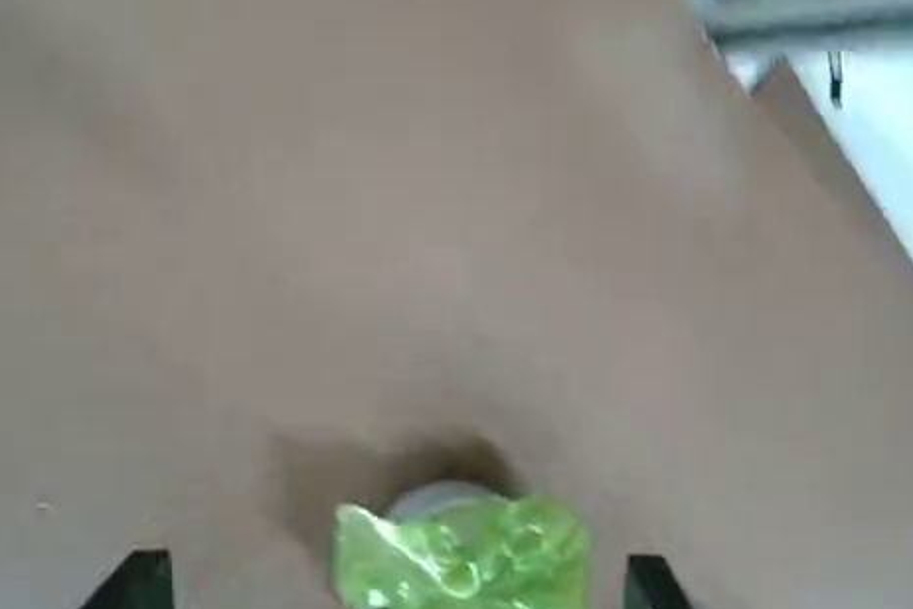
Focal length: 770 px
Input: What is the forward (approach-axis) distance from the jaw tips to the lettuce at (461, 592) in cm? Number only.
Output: 24.0
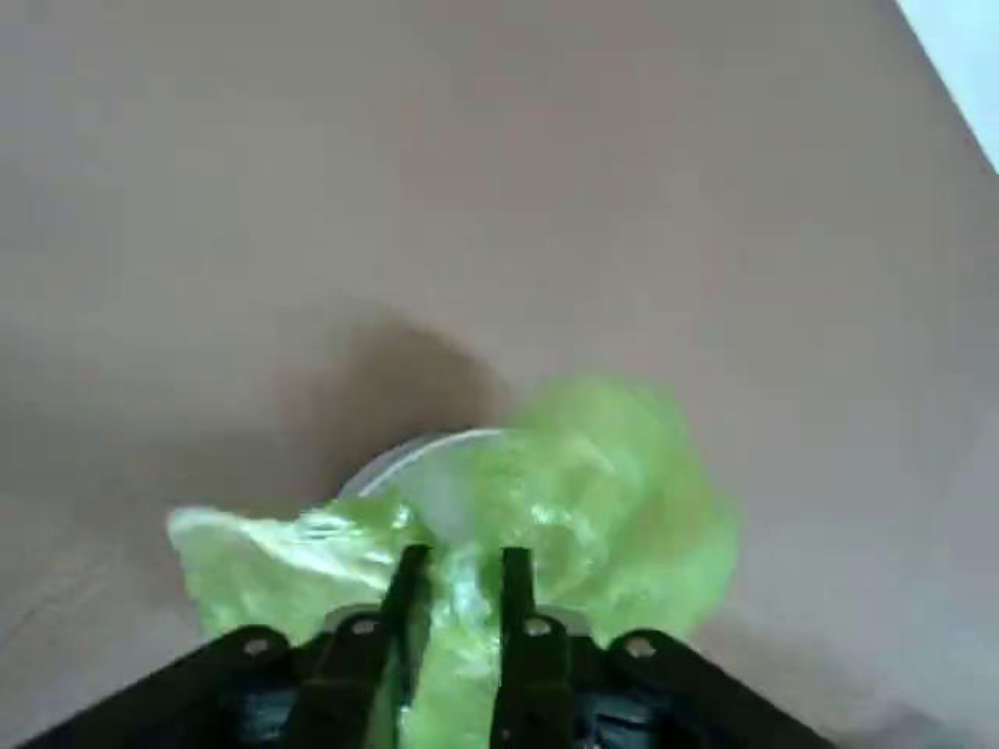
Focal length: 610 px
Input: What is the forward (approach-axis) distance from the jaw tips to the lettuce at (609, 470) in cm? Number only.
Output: 1.3
